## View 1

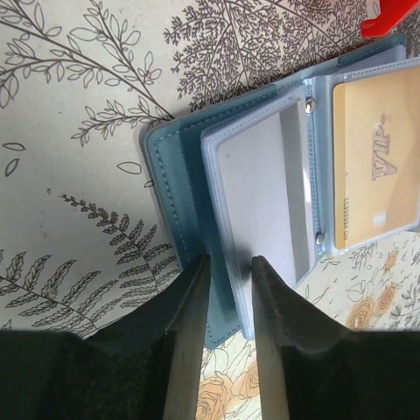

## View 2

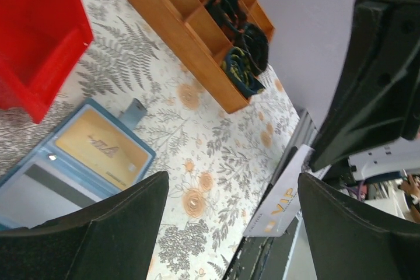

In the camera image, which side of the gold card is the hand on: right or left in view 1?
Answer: left
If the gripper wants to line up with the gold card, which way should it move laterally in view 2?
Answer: left
